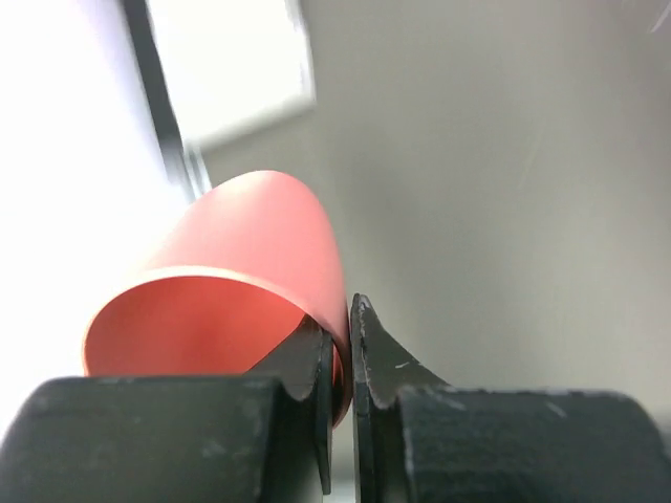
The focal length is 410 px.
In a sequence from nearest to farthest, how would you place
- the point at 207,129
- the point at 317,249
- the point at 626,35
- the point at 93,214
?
the point at 317,249, the point at 626,35, the point at 93,214, the point at 207,129

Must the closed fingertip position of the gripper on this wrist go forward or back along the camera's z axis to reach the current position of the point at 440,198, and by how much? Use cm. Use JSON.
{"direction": "forward", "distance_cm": 24.8}

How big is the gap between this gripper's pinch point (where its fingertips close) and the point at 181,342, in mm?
62

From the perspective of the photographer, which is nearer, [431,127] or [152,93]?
[431,127]

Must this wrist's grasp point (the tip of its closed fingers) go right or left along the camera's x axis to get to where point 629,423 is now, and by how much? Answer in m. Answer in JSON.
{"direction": "right", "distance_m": 0.022}

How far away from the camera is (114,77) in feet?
1.80

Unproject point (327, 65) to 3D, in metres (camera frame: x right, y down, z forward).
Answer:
(-0.014, -0.203, 0.443)

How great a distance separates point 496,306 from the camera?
0.38 metres

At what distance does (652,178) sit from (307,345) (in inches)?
14.20

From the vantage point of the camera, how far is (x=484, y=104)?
38.0 centimetres

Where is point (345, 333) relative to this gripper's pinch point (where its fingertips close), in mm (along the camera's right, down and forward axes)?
(0, 3, -39)

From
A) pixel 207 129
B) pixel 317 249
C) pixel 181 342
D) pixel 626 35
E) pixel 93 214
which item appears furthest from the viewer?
pixel 207 129

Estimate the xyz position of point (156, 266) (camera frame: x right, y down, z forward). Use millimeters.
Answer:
(-46, 4, 102)

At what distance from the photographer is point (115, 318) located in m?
0.12

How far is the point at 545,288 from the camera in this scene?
36.2cm

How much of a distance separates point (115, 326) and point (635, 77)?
412mm

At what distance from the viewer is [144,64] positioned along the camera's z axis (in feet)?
1.80

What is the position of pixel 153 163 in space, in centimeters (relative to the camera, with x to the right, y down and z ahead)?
(-25.3, -11.9, 54.9)

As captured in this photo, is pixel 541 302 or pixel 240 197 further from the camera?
pixel 541 302

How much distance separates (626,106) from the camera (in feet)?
1.11

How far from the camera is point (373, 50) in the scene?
1.386 feet

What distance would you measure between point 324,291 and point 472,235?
0.30m

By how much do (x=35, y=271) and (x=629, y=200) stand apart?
0.53 metres

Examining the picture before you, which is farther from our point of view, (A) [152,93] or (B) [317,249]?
(A) [152,93]

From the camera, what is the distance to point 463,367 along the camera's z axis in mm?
390

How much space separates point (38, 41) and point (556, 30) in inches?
21.55
